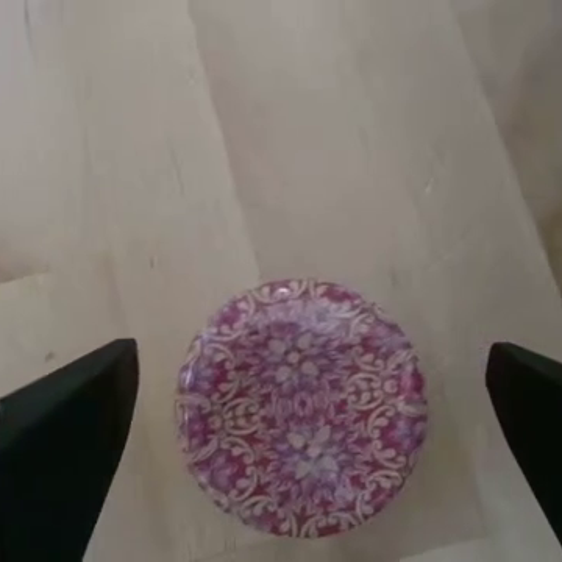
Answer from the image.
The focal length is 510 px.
<question>How far apart are the fingertips and the small round pink holder located at (303, 409)? Use cm. A rough figure will do.</question>
<answer>2</answer>
